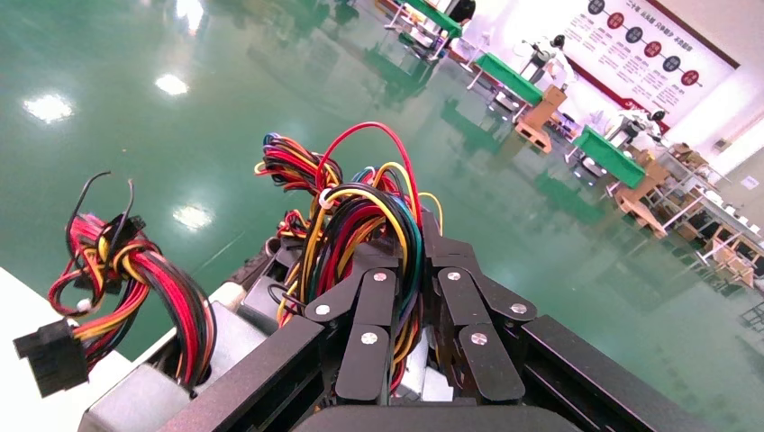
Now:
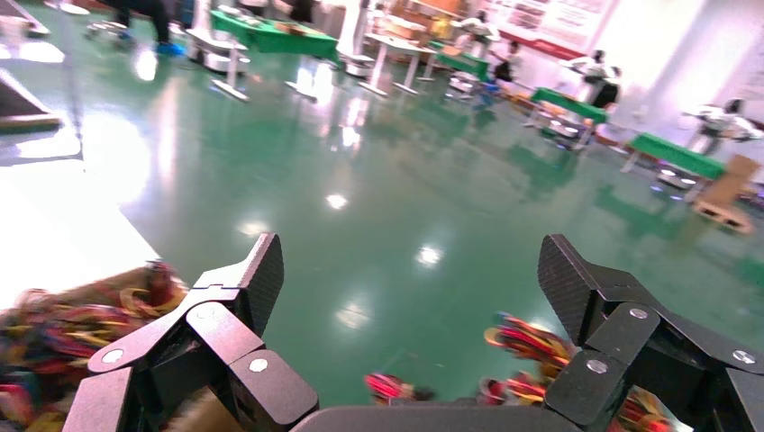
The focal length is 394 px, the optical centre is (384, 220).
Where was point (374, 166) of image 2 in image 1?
[214, 46]
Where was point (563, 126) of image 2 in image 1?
[421, 34]
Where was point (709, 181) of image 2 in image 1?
[528, 106]
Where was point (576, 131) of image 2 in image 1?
[431, 42]
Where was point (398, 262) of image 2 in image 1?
[240, 157]
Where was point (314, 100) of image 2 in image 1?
out of view
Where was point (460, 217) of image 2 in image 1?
[312, 115]
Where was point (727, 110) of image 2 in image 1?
[553, 43]
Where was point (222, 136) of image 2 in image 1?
out of view
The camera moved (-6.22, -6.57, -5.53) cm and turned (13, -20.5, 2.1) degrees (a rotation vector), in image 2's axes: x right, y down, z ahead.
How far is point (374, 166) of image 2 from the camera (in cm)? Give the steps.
In image 1: (214, 46)
Lens distortion: small
Corrected for the turn = (214, 46) rotated by (-13, 20.5, -2.1) degrees = (367, 158)
Parallax in y = 158 - 166 = -8 px, too small to triangulate
Estimated depth ≈ 302.5 cm
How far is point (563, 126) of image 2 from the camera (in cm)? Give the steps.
In image 1: (421, 34)
Lens distortion: small
Corrected for the turn = (421, 34) rotated by (-13, 20.5, -2.1) degrees = (560, 119)
Parallax in y = 119 - 126 = -7 px, too small to triangulate
Estimated depth ≈ 536.3 cm
